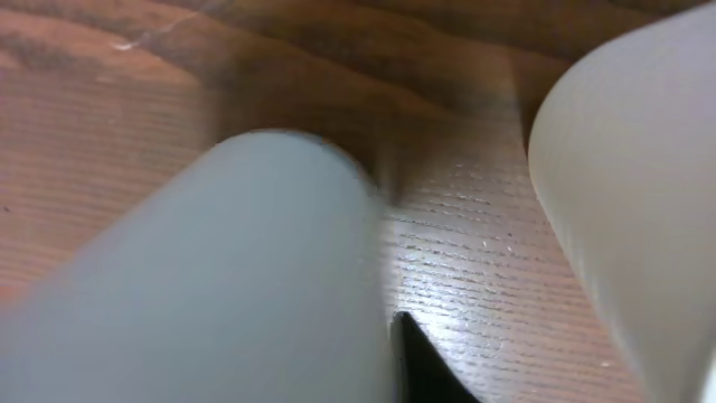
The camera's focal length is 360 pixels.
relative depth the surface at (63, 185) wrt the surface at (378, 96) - 0.9in
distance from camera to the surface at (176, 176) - 4.8in
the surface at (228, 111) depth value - 4.4in
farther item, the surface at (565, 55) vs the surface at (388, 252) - The surface at (388, 252)
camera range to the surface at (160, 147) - 4.7in
